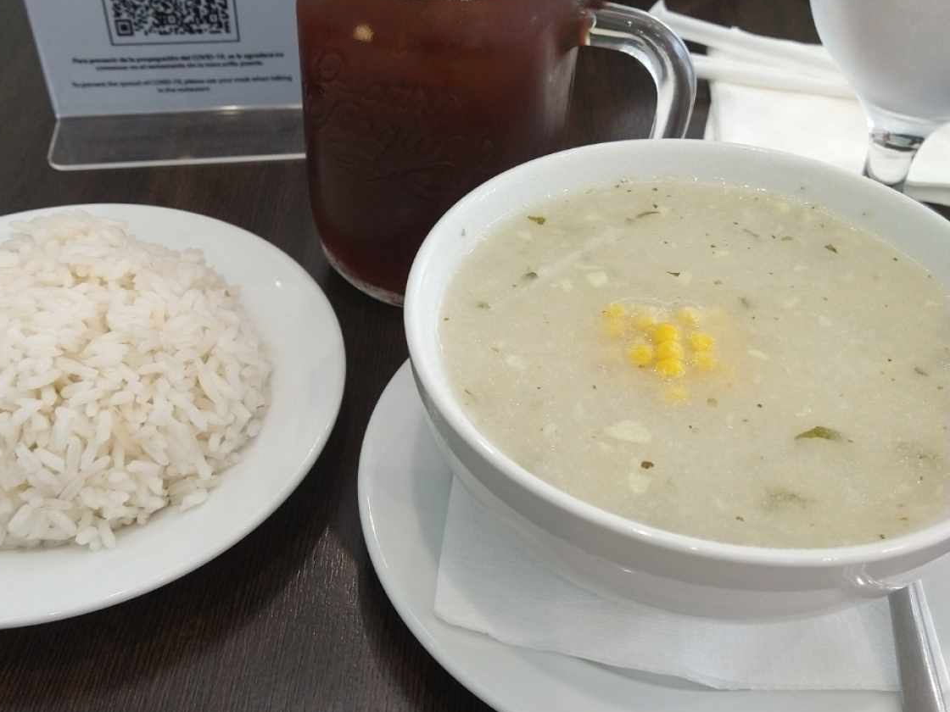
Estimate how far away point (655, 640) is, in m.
0.236
